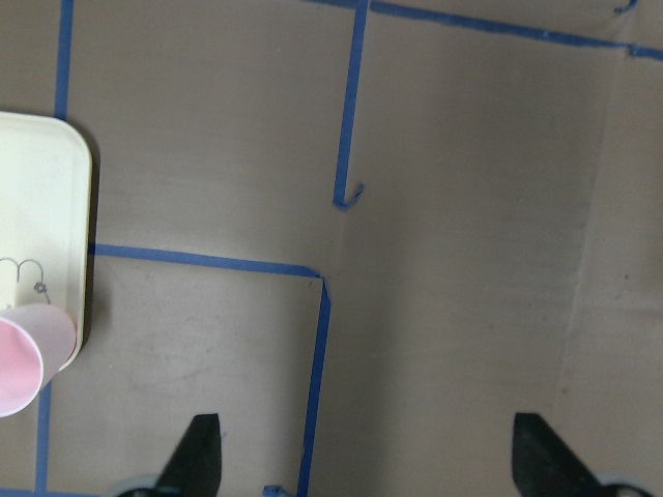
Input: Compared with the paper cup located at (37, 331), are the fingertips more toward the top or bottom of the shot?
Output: bottom
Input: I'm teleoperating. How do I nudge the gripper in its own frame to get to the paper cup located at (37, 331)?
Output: 23.3 cm left, 2.4 cm down, 19.0 cm forward
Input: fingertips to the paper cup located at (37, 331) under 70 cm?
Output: yep
